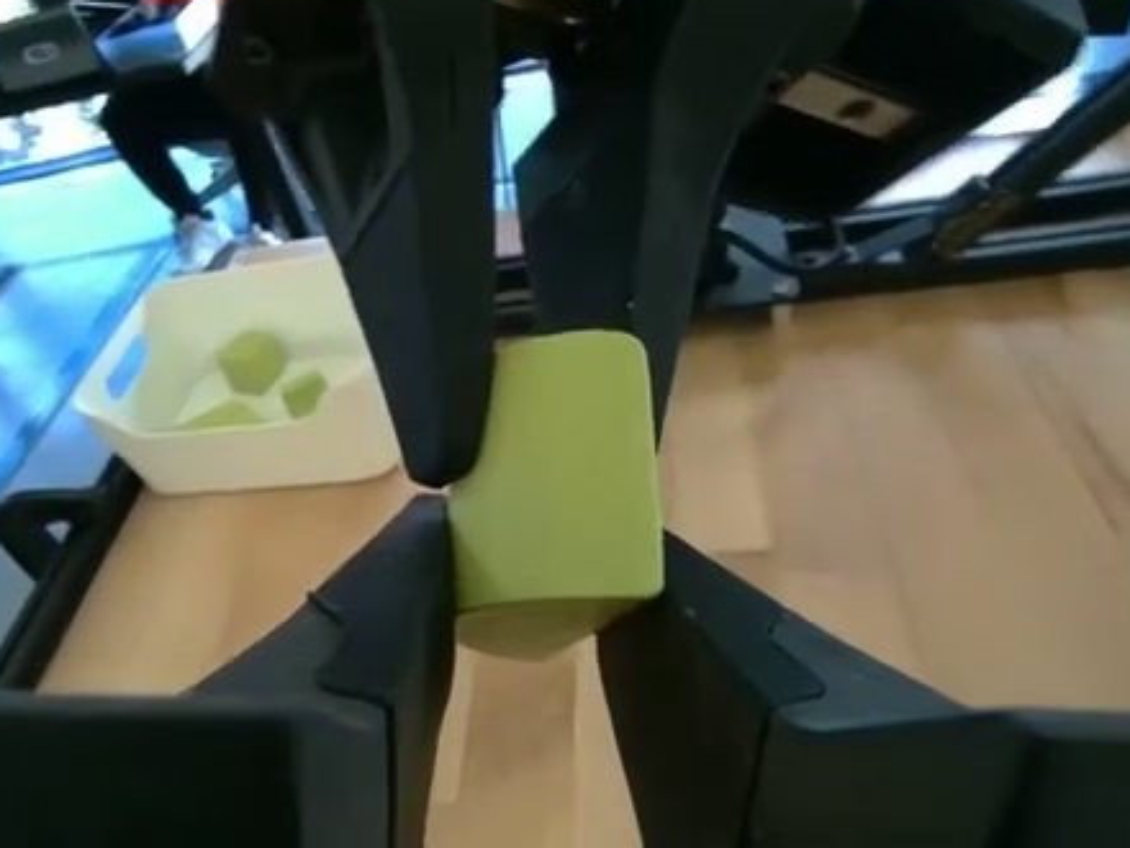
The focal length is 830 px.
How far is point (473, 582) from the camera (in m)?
0.092
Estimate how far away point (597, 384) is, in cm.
9.4
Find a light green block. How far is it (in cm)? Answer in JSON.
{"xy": [556, 502], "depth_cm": 9.1}
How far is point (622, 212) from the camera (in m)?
0.121
